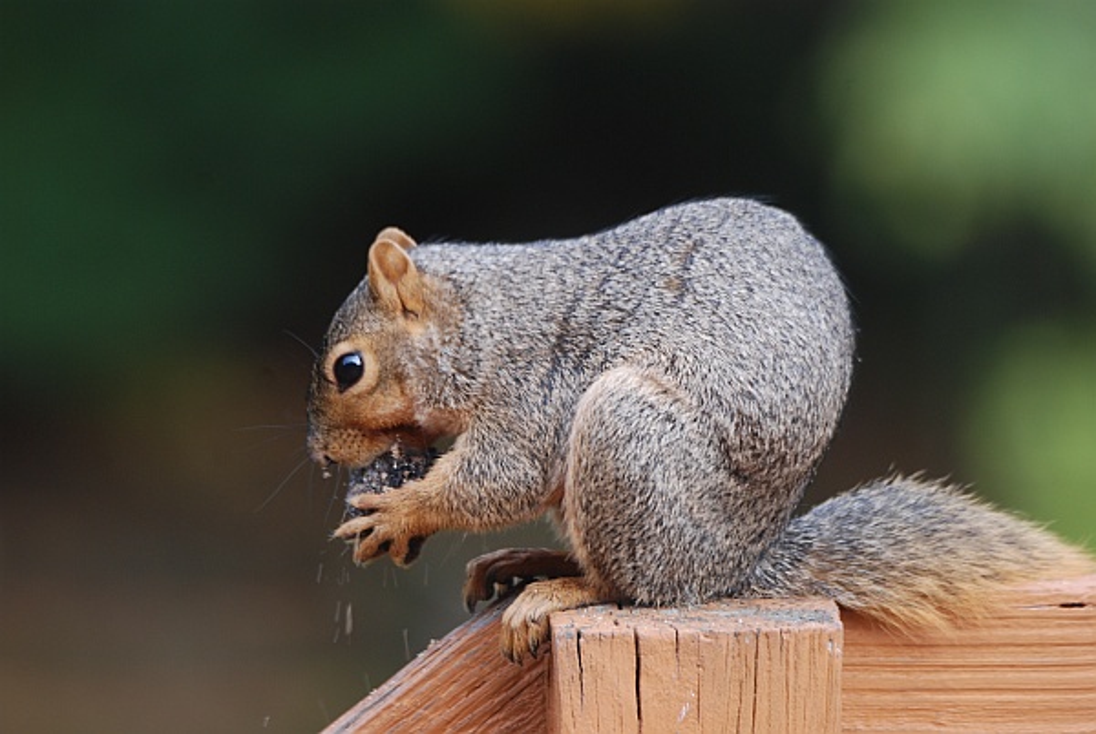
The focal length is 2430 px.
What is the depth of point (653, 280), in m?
0.803
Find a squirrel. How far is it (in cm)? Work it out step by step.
Location: (642, 424)
Edges: (329, 336), (1091, 561)
Size in the image = sqrt((1091 - 329)**2 + (561 - 336)**2) = 795 px
Real size ~ 25.5 cm
Distance = focal length * real size / size in the image = 2430 * 25.5 / 795 = 77.9 cm
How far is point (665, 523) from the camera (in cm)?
75.6
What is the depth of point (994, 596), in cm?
69.9
